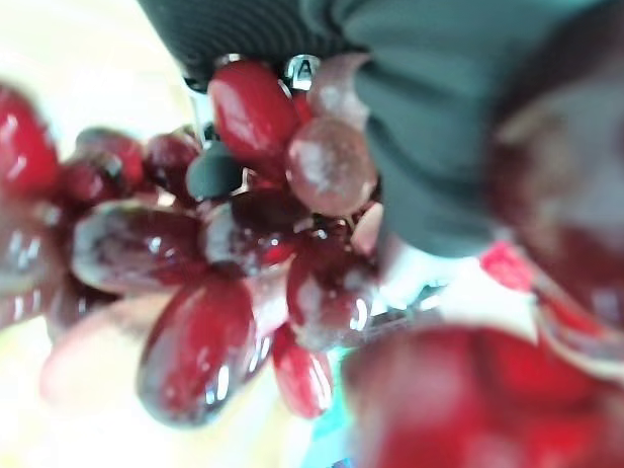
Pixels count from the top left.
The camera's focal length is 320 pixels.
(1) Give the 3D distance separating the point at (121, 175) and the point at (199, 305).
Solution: 6.1cm
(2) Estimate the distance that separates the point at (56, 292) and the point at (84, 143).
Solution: 5.0cm
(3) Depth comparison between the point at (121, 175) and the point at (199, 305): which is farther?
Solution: The point at (121, 175)
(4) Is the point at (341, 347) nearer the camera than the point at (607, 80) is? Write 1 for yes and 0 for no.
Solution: 0
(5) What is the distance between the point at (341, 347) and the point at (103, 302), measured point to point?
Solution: 7.4cm
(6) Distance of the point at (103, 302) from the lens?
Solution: 9.7cm
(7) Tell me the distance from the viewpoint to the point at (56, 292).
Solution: 9.5cm
